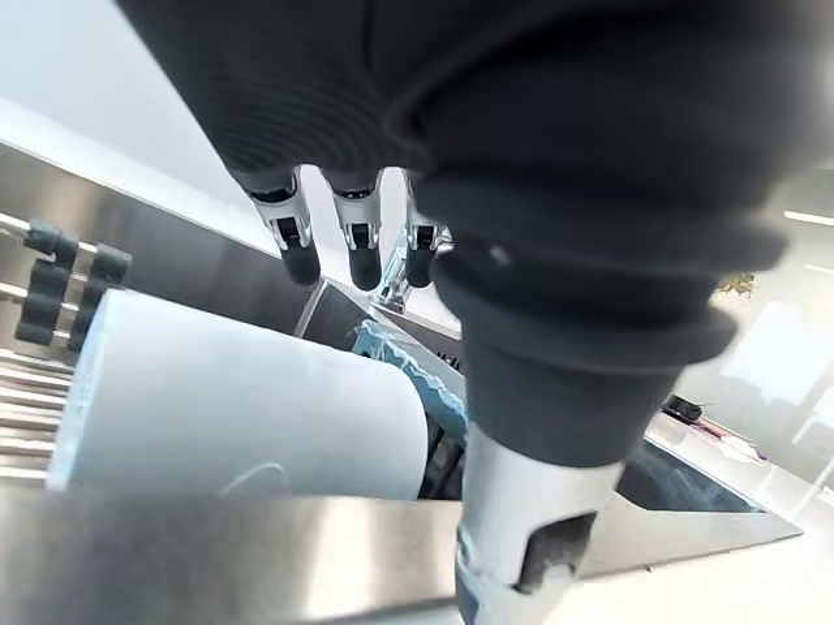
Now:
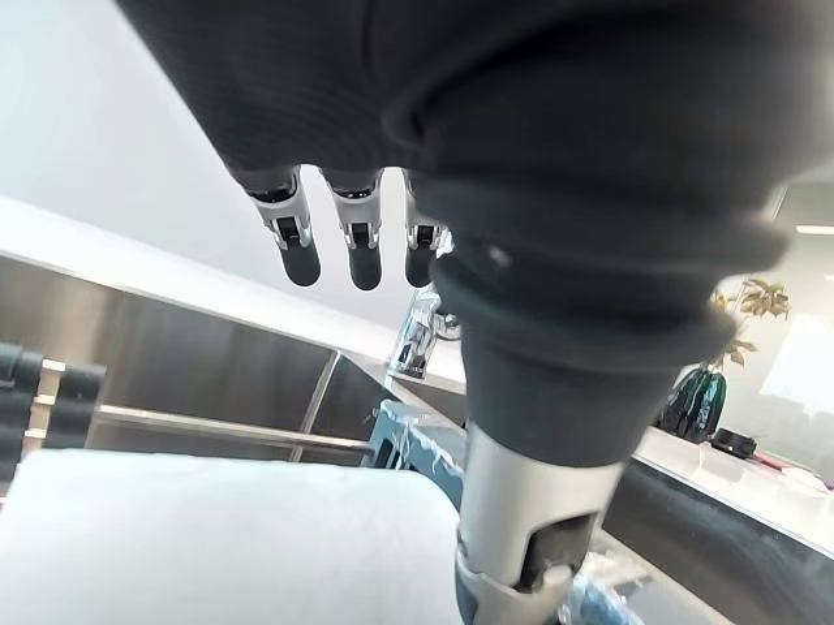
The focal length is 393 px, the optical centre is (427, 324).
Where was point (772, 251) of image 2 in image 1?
on the gripper
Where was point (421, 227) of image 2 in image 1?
on the gripper
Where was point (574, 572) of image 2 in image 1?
on the gripper
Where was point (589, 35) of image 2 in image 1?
on the gripper
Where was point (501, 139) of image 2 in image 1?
on the gripper
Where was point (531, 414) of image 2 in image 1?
on the gripper
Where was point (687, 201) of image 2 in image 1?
on the gripper
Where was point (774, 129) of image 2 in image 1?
on the gripper
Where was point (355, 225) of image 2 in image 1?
on the gripper
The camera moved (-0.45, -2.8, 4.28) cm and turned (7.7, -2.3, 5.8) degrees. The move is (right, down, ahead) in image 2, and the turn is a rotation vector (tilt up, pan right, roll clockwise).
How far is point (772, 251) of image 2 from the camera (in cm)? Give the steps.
Match in image 1: it moves with the camera, so can't triangulate
Estimated depth ≈ 5.5 cm
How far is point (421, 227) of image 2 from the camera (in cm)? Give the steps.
Match in image 1: it moves with the camera, so can't triangulate
Estimated depth ≈ 15.9 cm
